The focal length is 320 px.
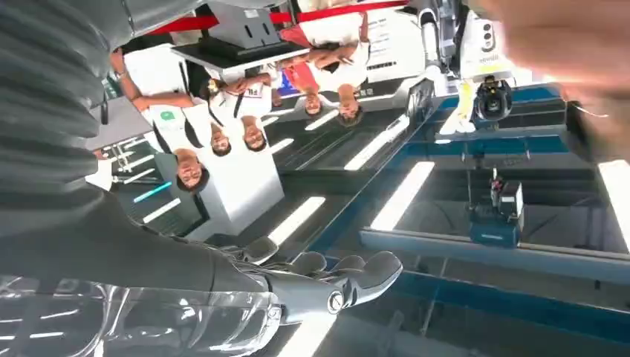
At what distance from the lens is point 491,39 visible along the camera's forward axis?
173.3 cm

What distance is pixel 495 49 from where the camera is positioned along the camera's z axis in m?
1.745

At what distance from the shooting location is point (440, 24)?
74.52 inches
